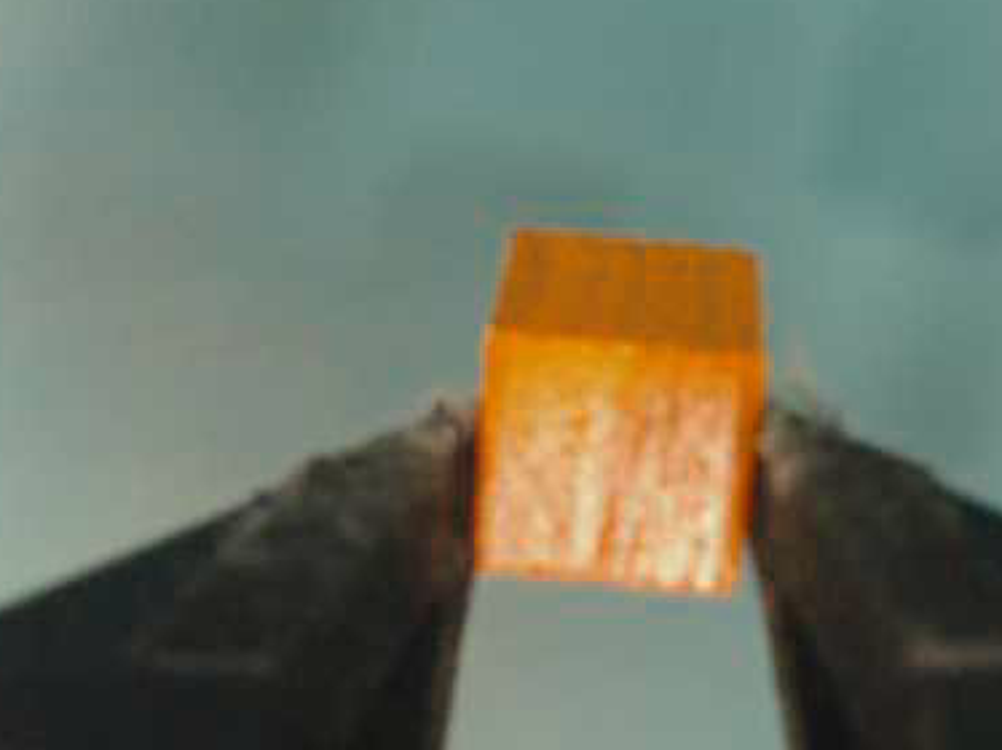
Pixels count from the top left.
Side to side, the width of the small orange block seen at (625, 346) is about 0.023 meters.
The image puts the small orange block seen at (625, 346) at a depth of 0.141 meters.
